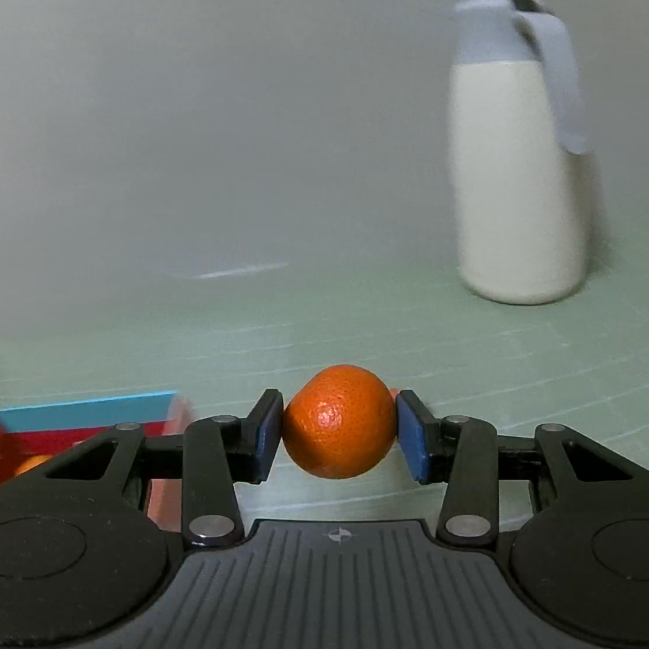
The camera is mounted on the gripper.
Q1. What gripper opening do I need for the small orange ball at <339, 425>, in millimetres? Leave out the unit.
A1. 38

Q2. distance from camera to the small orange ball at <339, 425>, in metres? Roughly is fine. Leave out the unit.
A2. 0.13

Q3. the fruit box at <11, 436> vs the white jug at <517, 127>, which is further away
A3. white jug

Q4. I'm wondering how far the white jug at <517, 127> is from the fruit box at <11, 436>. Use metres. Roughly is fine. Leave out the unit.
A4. 0.45

